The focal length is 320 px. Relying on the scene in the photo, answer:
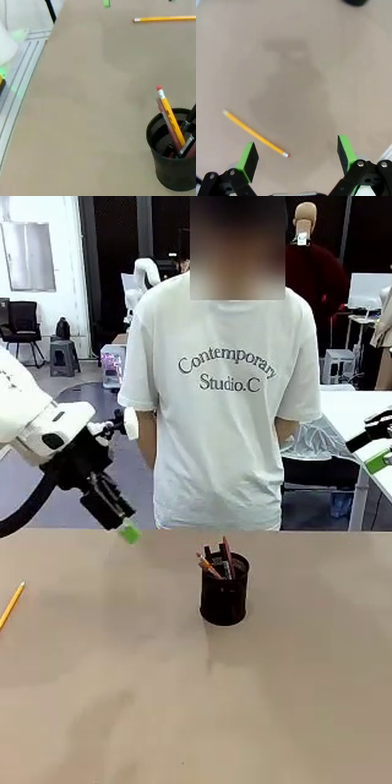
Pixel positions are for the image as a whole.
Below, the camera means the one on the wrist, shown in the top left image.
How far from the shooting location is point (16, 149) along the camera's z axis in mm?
595

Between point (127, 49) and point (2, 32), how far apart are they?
45.5cm

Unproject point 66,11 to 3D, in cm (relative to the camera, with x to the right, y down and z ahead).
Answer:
(-9.0, -23.3, 86.1)

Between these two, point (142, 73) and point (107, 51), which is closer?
point (142, 73)

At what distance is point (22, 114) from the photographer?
65.1 cm

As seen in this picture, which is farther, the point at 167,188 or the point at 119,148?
the point at 119,148

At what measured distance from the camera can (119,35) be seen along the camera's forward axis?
73.6 centimetres

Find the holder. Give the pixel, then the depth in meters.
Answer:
(180, 163), 0.391 meters

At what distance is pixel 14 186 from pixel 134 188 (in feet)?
0.702

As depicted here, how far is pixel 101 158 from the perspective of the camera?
1.745 feet

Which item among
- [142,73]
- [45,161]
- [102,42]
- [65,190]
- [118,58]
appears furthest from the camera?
[102,42]

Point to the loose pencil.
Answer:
(172,19)

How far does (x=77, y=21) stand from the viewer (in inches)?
32.20

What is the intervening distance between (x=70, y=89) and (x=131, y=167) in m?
0.229

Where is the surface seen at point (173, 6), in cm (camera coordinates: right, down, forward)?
(17.8, -23.0, 76.7)

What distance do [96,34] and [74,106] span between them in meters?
0.219

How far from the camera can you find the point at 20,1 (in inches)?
78.71

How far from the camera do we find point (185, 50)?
65.2 centimetres

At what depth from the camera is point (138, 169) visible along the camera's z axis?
50.1 centimetres
